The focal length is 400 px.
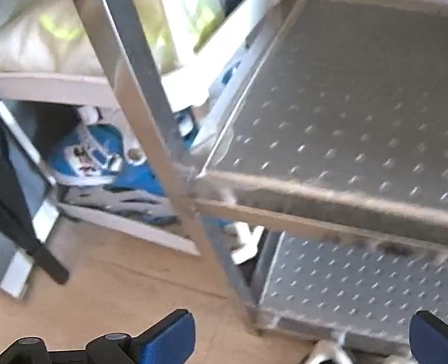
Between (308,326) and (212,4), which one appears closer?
(212,4)

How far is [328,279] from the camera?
477 millimetres

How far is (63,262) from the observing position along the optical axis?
65.7 centimetres

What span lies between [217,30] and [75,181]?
12.90 inches

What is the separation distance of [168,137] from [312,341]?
37.0 centimetres

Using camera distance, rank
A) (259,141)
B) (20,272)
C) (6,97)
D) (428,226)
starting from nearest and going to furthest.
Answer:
(428,226), (259,141), (6,97), (20,272)

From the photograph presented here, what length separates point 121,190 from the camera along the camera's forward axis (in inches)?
21.59

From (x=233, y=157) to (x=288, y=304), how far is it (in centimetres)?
25.9

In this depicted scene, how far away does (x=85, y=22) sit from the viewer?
17.2 cm

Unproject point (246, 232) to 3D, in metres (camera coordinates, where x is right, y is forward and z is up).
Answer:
(0.028, 0.496, -0.062)

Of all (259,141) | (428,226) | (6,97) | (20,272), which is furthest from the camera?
(20,272)

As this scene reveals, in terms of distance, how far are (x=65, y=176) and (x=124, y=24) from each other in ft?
1.375

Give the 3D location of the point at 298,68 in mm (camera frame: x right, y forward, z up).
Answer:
(61, 334, 99)

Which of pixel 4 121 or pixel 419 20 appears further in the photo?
pixel 4 121

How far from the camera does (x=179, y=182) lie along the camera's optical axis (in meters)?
0.260

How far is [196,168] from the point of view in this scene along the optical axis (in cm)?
28.3

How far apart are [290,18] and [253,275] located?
31.3 centimetres

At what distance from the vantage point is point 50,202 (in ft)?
2.189

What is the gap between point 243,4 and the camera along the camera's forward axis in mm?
349

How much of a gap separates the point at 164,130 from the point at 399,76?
0.200 metres

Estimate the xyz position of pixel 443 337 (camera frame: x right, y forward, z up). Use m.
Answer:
(0.061, 0.096, -0.044)

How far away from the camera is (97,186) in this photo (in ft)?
1.848
